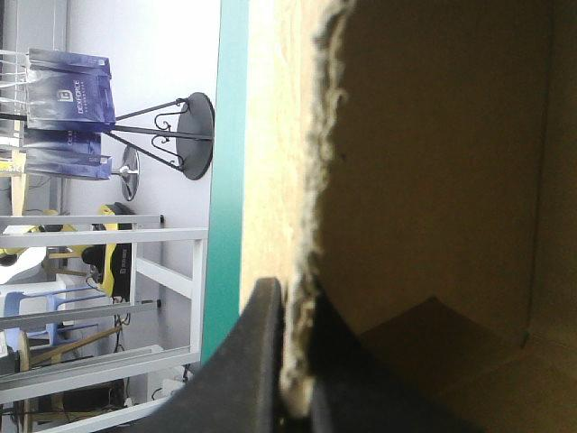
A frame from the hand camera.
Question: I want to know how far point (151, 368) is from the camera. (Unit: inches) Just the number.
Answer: 95.1

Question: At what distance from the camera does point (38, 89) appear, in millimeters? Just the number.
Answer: 2110

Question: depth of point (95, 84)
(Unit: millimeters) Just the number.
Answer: 2233

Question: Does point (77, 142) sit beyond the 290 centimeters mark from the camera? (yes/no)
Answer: no

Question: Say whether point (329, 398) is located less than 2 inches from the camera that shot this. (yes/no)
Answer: no

